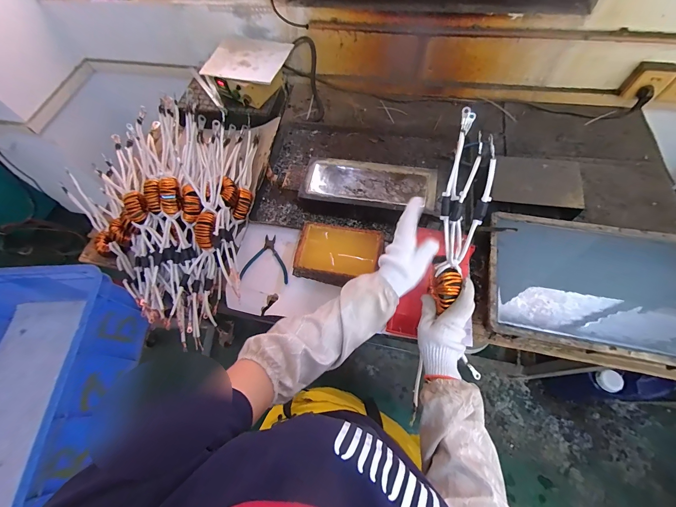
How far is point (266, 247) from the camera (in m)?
0.777
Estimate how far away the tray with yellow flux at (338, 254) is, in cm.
74.6
